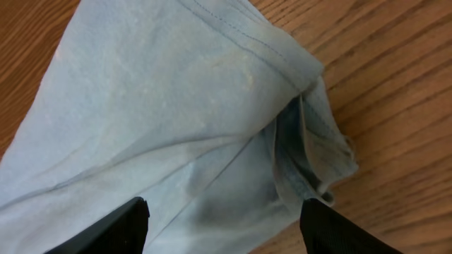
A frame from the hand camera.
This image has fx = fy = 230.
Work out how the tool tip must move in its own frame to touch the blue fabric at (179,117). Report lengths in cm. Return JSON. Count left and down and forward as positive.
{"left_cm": 3.0, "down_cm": -1.3, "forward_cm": 6.9}
